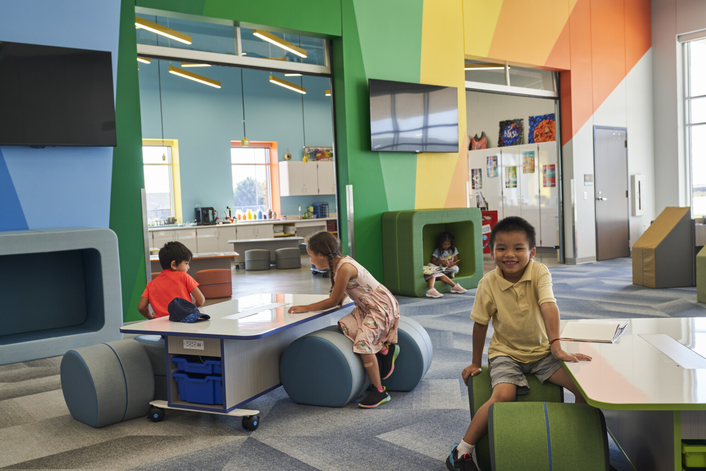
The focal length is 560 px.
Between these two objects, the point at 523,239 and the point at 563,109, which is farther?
the point at 563,109

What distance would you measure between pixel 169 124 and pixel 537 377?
10557mm

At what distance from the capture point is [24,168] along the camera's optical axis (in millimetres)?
4582

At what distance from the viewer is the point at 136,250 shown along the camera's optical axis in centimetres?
516

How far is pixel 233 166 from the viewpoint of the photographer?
40.7 ft

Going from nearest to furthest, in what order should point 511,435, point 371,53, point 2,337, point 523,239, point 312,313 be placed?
point 511,435, point 523,239, point 312,313, point 2,337, point 371,53

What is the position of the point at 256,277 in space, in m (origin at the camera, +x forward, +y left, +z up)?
(8.70, 1.50, -0.66)

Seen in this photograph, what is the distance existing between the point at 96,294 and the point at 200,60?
2493 millimetres

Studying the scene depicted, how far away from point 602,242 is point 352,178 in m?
4.88

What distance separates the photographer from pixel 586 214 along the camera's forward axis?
348 inches

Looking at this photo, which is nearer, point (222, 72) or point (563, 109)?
point (563, 109)

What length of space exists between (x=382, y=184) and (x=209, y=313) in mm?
3971

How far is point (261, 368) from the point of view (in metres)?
2.97

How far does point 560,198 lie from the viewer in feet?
28.8

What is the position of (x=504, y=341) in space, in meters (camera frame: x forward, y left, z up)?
(2.32, -0.63, -0.44)

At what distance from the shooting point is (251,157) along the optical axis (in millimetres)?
12672

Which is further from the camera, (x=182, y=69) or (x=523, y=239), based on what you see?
(x=182, y=69)

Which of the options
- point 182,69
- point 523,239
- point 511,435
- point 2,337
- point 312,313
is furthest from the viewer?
point 182,69

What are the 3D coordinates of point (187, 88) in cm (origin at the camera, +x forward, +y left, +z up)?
(1150, 340, 301)

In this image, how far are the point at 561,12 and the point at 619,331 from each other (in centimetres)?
742

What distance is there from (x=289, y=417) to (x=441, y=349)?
5.17 ft

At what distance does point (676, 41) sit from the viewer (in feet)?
31.4

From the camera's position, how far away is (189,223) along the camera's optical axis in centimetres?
1145
